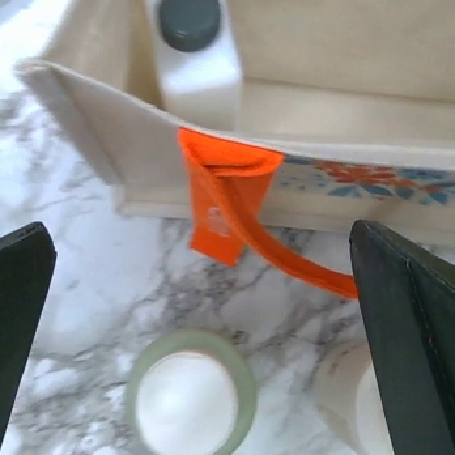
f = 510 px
Work out how far the gripper fingertips are from the bag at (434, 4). Answer in inches.
Answer: Estimated at 10.5 inches.
